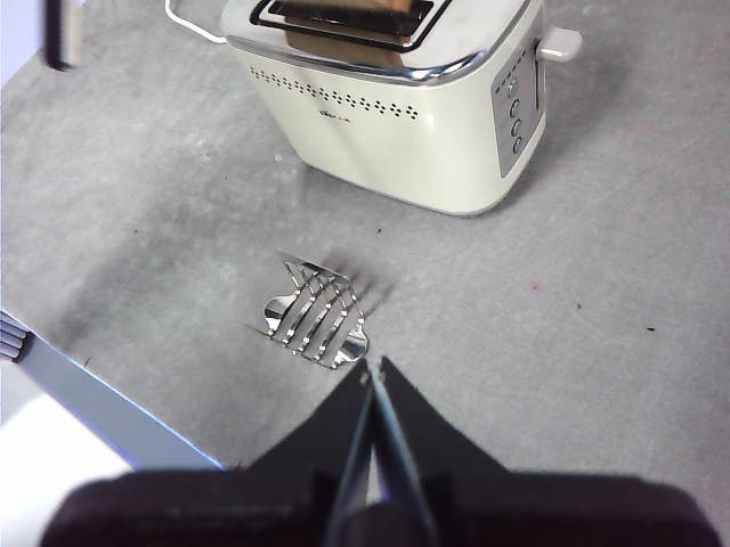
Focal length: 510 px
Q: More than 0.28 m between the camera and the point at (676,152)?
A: yes
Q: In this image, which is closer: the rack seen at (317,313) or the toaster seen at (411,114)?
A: the toaster
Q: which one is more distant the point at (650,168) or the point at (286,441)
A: the point at (650,168)
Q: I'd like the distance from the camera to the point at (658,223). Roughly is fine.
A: 0.42 m
